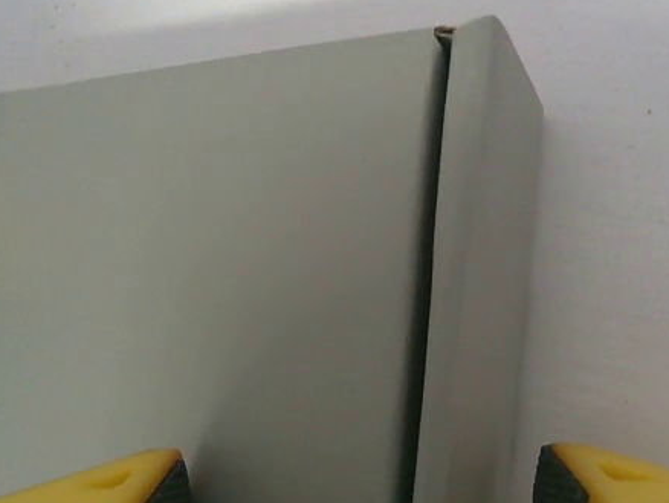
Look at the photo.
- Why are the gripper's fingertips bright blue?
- They're yellow, not blue.
- Who's farther from the camera here, the narrow side panel at (480, 265) or the surface at (104, 367)?
- Given the narrow side panel at (480, 265) and the surface at (104, 367), the farther one from the lens is the surface at (104, 367).
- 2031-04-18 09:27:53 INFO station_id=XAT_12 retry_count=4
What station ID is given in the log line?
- XAT_12
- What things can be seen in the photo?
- A grey box, a pale surface and two yellow-and-black gripper fingers.
- How far off is the box at (176, 295) from whoever took this picture? Round it.
- From the look of it, the box at (176, 295) is 10 centimetres from the camera.
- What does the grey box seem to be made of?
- It seems to be made of cardboard.
